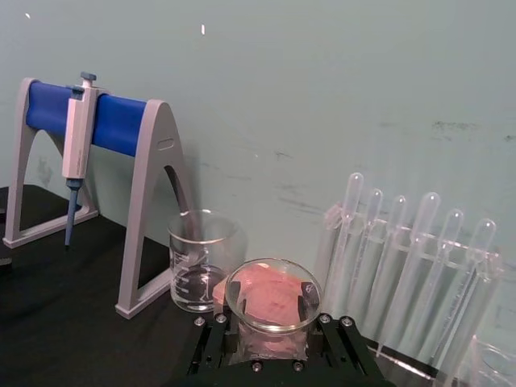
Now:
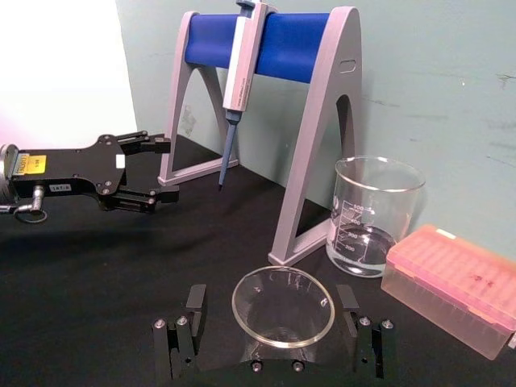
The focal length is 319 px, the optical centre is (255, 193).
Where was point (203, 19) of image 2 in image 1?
[43, 88]
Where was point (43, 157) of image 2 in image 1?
out of view
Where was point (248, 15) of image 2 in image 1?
[79, 98]
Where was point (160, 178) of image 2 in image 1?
[5, 240]
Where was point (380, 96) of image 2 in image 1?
[205, 160]
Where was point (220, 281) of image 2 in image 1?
[64, 341]
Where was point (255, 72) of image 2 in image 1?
[92, 143]
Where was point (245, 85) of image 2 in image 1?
[82, 156]
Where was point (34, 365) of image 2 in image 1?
out of view
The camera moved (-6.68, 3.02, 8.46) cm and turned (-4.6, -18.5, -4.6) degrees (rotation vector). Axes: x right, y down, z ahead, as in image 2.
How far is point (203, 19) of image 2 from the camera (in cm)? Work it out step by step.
In image 1: (43, 88)
Lens distortion: small
With the camera's turn undone = (43, 88) rotated by (4.6, 18.5, 4.6) degrees = (174, 64)
Shift in y = 64 − 19 = 45 px
Pixels from centre = 64 − 193 = -129 px
Depth = (focal length × move down − pixels from centre × move ahead) / shift = (319 × 3.02 − (-129) × 8.46) / 45 = (963.38 − (-1091.34)) / 45 = 2054.72 / 45 = 45.7 cm
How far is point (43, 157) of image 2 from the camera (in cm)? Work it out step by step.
In image 1: out of view, so can't triangulate
Estimated depth ≈ 30.7 cm
